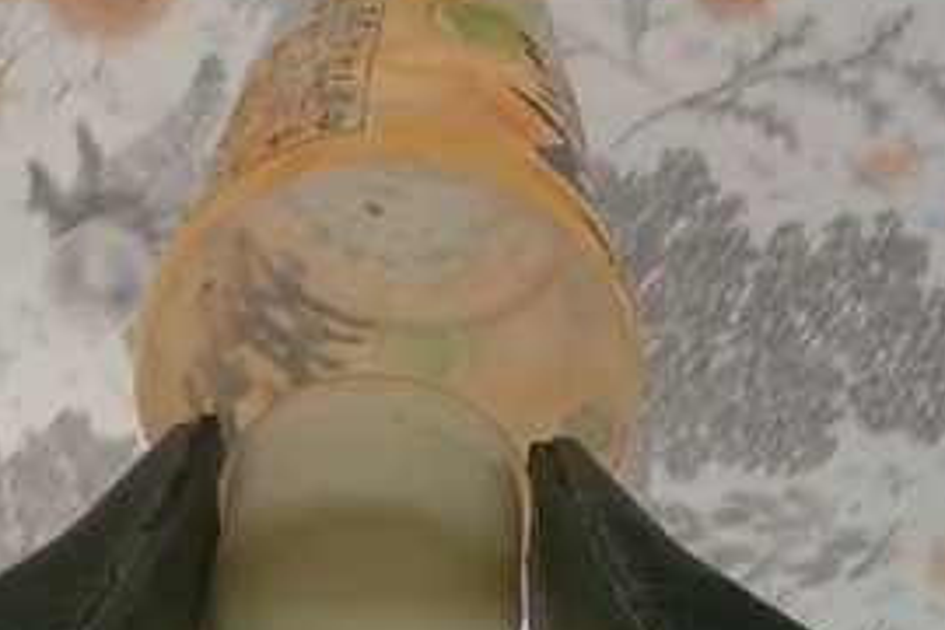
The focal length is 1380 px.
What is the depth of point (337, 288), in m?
0.164
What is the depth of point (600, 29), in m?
0.380
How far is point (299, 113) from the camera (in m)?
0.171
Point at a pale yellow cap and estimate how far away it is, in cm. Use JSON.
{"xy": [372, 495], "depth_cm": 13.3}
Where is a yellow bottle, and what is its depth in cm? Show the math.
Position in the image: (390, 292)
Endpoints: (139, 397), (614, 264)
Size in the image = √((614 - 139)² + (397 - 264)²) = 493 px
Physical size ≈ 6.0 cm
Depth = focal length · physical size / size in the image = 1380 · 6.0 / 493 = 16.8 cm
